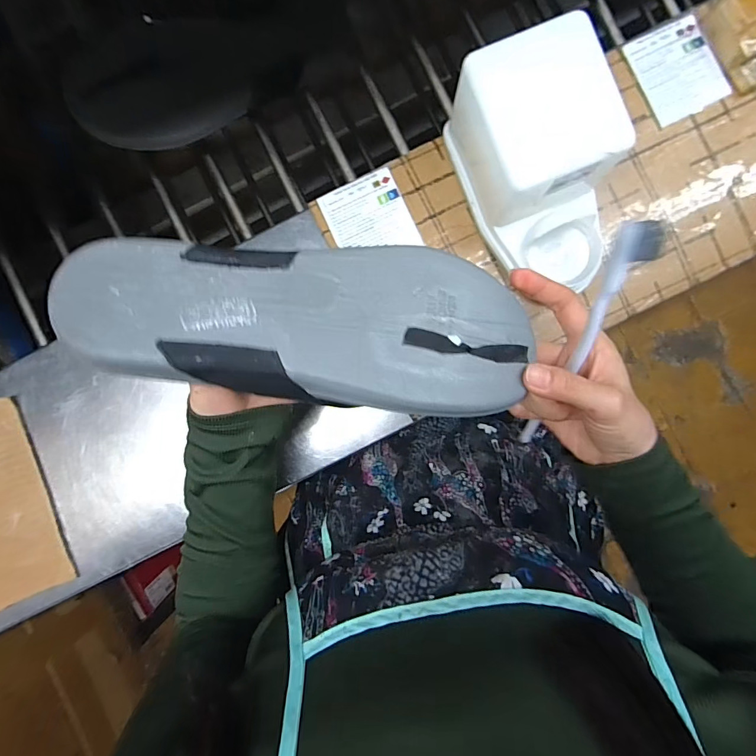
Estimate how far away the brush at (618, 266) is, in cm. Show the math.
Edge pixels: (665, 226), (520, 435)
Physical size across the line of sight ≈ 16.2 cm
Size in the image = √((665 - 520)² + (435 - 226)²) = 254 px
Focal length ≈ 430 px
Depth = focal length × physical size / size in the image = 430 × 16.2 / 254 = 27.4 cm
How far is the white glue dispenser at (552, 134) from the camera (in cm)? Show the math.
Edge pixels: (484, 45), (584, 290)
Physical size across the line of sight ≈ 21.8 cm
Size in the image = √((584 - 484)² + (290 - 45)²) = 265 px
Depth = focal length × physical size / size in the image = 430 × 21.8 / 265 = 35.4 cm
